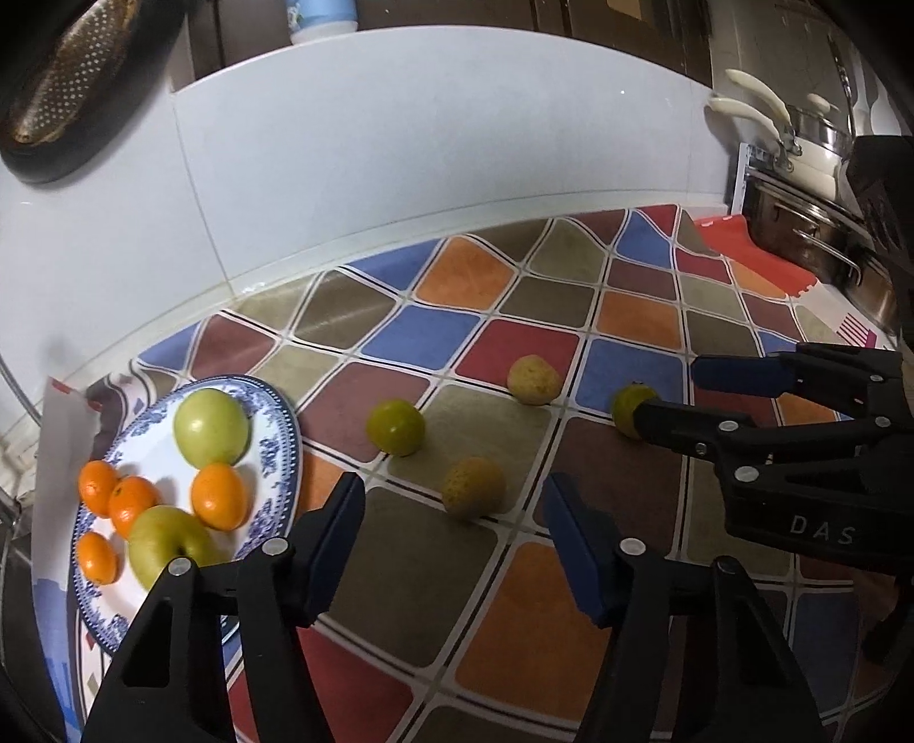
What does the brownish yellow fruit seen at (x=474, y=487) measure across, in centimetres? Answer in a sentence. To grasp the brownish yellow fruit seen at (x=474, y=487), the gripper must open about 2.8 centimetres.
